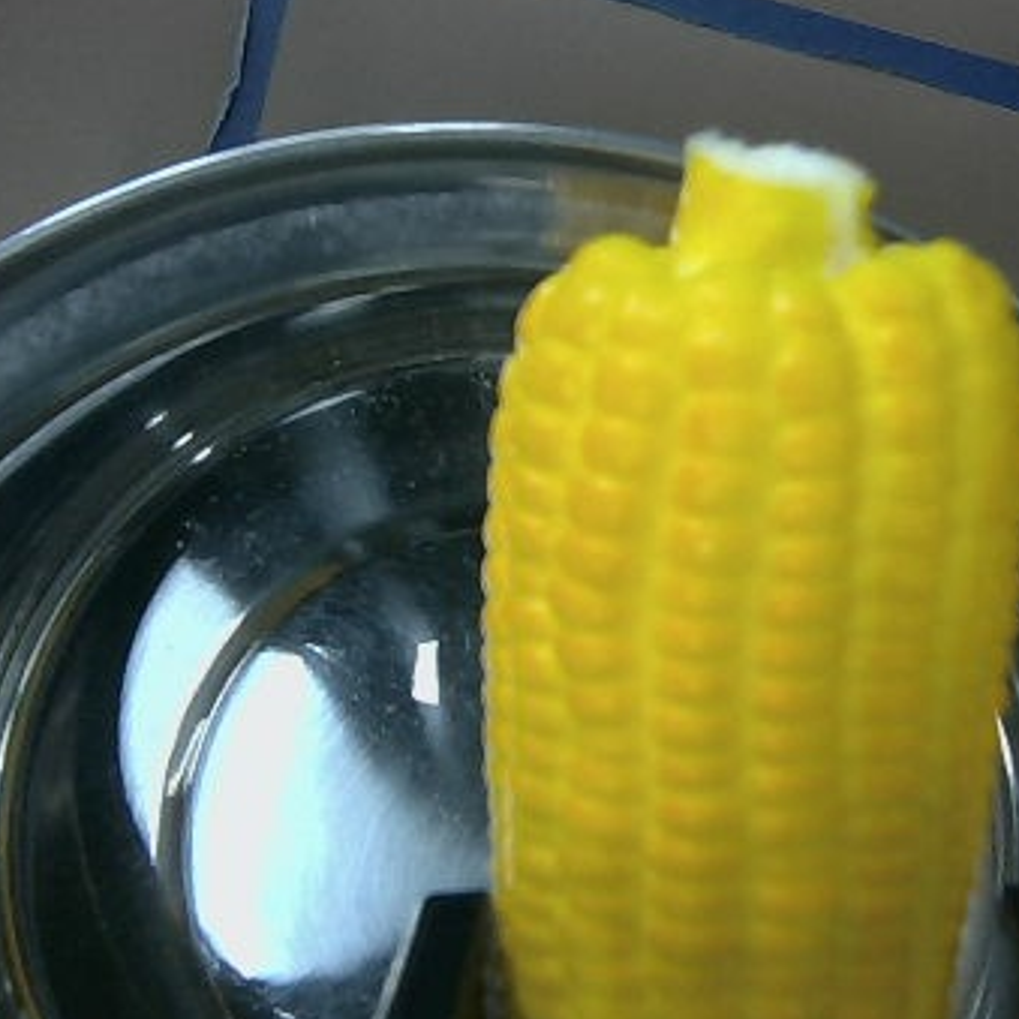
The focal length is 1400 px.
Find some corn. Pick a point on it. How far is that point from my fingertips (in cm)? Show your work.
Where the fingertips would meet: pixel (741, 964), depth ≈ 16.0 cm
Corn: pixel (761, 434), depth ≈ 13.3 cm
Ahead = object depth - fingertip depth = 13.3 - 16.0 = -2.7 cm
Right of the fingertips ≈ 0.0 cm
Down from the fingertips ≈ -6.0 cm
Distance = sqrt(ahead^2 + right^2 + down^2) = sqrt((-2.7)^2 + 0.0^2 + (-6.0)^2) = 6.6 cm
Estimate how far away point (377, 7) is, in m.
0.306
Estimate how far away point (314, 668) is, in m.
0.281
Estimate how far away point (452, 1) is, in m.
0.307
